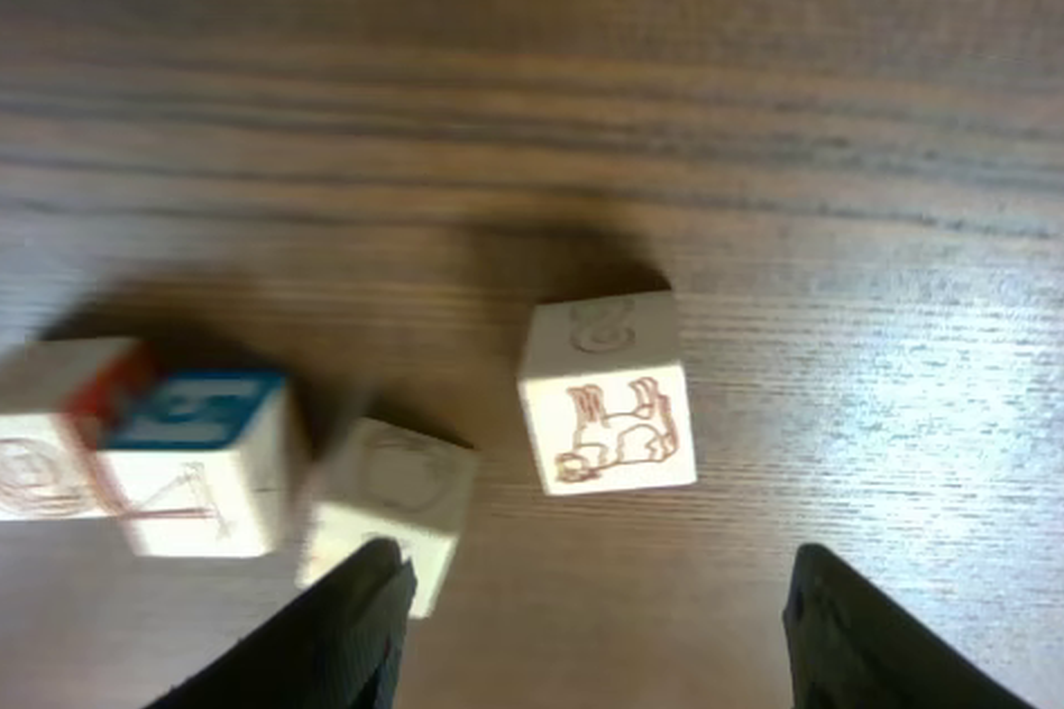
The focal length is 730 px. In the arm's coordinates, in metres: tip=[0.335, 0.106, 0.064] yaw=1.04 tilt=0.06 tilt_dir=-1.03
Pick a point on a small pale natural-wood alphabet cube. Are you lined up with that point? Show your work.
Small pale natural-wood alphabet cube: at (602, 371)
Going straight down, the gripper lands at: (600, 390)
Offset right in the image: about 0.000 m
Offset up in the image: about 0.004 m
Image right, in the arm's axes = (cos(yaw), sin(yaw)) = (cos(1.04), sin(1.04)) = (0.506, 0.862)
Image up, in the arm's axes = (-sin(yaw), cos(yaw)) = (-0.862, 0.506)
Move = offset right * image right + offset up * image up = 0.000 * (0.506, 0.862) + 0.004 * (-0.862, 0.506) = (-0.003, 0.002) m
New position = tip + move = (0.335, 0.106) + (-0.003, 0.002) = (0.332, 0.108) m
Distance to move = sqrt((-0.003)^2 + 0.002^2) = 0.004 m
Lined up (within 0.02 m)? 0.004 < 0.02, so yes
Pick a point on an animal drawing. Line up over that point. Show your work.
Animal drawing: at (622, 438)
Going straight down, the gripper lands at: (600, 390)
Offset right in the image: about 0.004 m
Offset up in the image: about -0.010 m
Image right, in the arm's axes = (cos(yaw), sin(yaw)) = (cos(1.04), sin(1.04)) = (0.506, 0.862)
Image up, in the arm's axes = (-sin(yaw), cos(yaw)) = (-0.862, 0.506)
Move = offset right * image right + offset up * image up = 0.004 * (0.506, 0.862) + (-0.010) * (-0.862, 0.506) = (0.011, -0.002) m
New position = tip + move = (0.335, 0.106) + (0.011, -0.002) = (0.346, 0.104) m
Distance to move = sqrt(0.011^2 + (-0.002)^2) = 0.011 m
Lined up already (within 0.02 m)? 0.011 < 0.02, so yes
